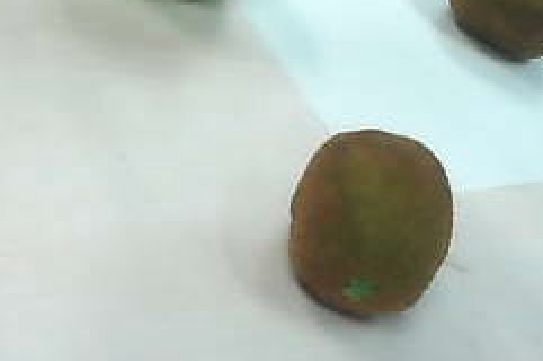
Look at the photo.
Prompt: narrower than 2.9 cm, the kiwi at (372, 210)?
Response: No

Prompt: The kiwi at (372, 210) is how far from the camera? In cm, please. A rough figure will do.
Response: Approx. 34 cm

